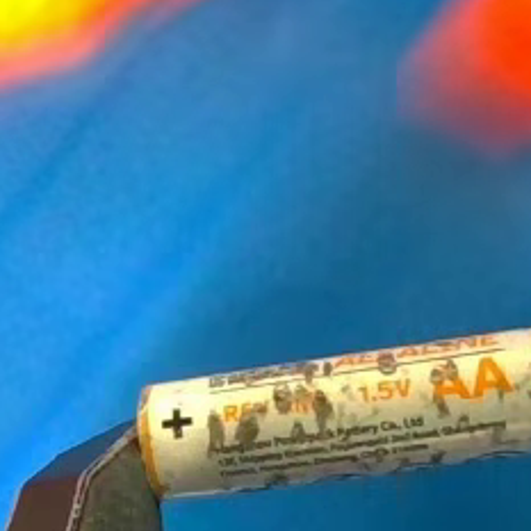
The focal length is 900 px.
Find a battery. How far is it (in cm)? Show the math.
Location: (445, 402)
Opposite edges: (348, 355), (365, 475)
Span in the image = sqrt((365 - 348)^2 + (475 - 355)^2) = 121 px
Actual span: about 1.3 cm
Depth = focal length * actual span / span in the image = 900 * 1.3 / 121 = 9.7 cm
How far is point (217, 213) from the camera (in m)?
0.16
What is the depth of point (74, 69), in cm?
16.6
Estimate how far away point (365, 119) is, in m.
0.15
